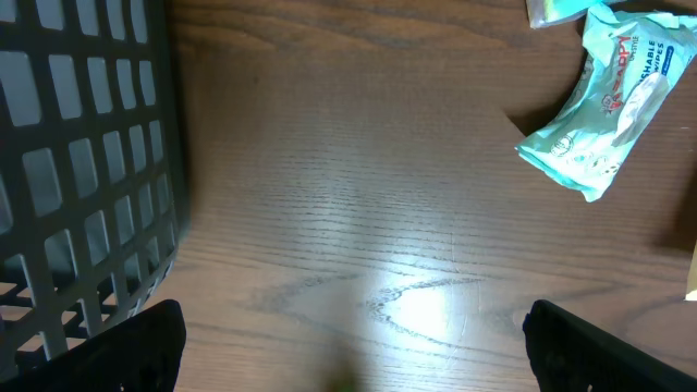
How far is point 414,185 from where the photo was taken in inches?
10.88

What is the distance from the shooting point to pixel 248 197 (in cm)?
29.3

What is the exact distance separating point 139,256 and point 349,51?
0.630ft

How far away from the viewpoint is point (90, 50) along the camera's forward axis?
164 mm

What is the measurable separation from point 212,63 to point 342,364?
287mm

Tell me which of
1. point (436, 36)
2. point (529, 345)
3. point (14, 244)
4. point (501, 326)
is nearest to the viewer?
point (529, 345)

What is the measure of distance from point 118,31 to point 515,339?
367mm

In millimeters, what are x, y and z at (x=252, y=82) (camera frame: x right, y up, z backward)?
(-74, 85, -262)

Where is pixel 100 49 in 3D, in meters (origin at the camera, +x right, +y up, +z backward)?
(-0.122, 0.072, -0.170)

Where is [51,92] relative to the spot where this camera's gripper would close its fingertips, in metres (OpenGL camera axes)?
(-0.120, 0.076, -0.046)

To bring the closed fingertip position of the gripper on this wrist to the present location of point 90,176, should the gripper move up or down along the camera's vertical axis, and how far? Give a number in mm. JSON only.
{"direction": "up", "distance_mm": 43}

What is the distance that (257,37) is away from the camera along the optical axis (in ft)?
0.827

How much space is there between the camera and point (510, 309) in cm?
30.3

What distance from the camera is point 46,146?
0.140 m

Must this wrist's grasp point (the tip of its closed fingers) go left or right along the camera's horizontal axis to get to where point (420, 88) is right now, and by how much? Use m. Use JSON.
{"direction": "right", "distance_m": 0.051}

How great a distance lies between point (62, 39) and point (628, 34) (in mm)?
285

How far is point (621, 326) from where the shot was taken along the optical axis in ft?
0.978

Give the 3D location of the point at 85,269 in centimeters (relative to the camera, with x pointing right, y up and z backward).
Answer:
(-12.5, -3.4, -16.5)

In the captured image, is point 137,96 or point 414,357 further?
point 414,357

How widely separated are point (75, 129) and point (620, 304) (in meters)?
0.391

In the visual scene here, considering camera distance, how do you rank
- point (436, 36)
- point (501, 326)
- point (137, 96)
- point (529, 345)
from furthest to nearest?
point (501, 326), point (436, 36), point (137, 96), point (529, 345)

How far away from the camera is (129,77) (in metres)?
0.196

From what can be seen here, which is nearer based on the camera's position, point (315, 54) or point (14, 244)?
point (14, 244)

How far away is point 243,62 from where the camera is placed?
25.9 cm

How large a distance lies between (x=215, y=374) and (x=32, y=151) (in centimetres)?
30.1

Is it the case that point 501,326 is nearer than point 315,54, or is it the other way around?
point 315,54

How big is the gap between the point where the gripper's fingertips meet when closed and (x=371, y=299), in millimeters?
226
